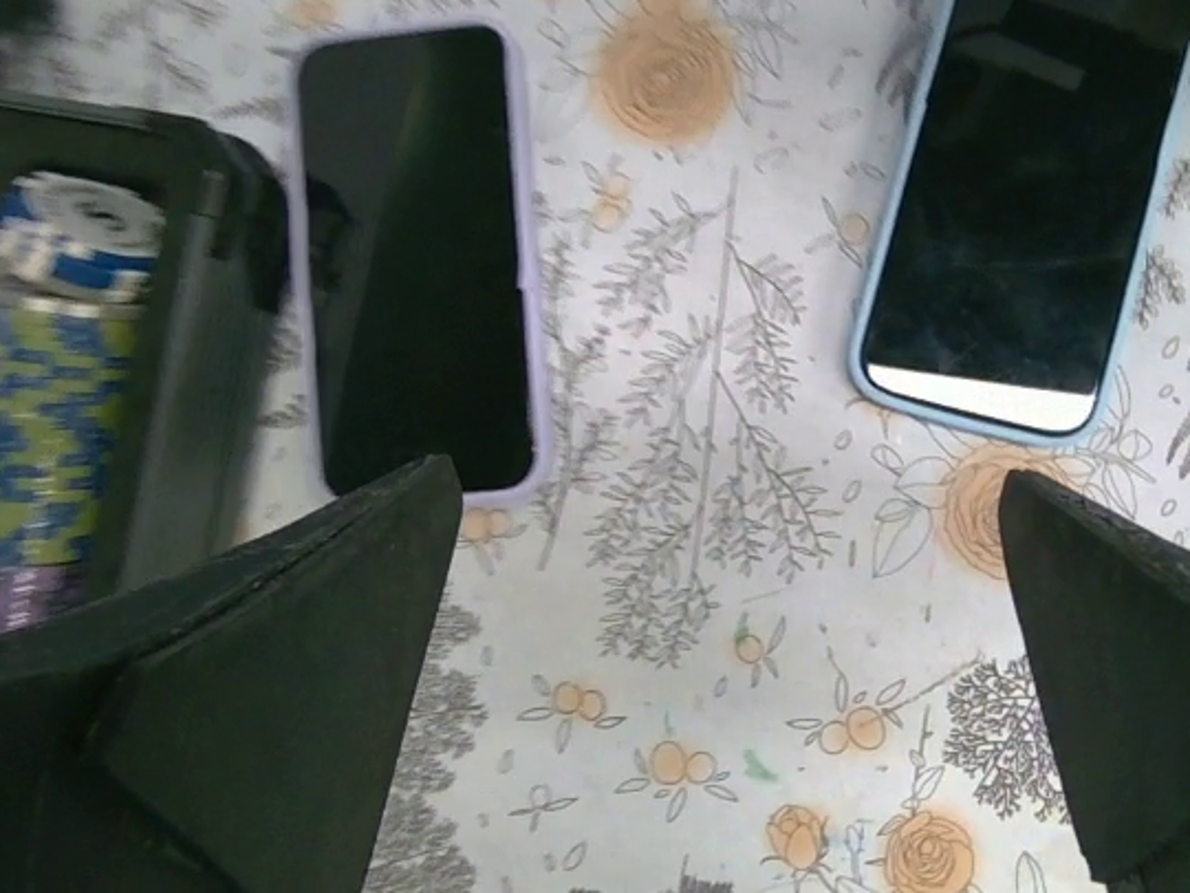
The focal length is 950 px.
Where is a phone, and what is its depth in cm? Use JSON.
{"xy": [1010, 243], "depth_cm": 27.7}
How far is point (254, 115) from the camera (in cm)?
31.1
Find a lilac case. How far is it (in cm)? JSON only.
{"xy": [503, 497], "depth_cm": 28.5}
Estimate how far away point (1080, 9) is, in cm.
27.9
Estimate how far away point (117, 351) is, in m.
0.25
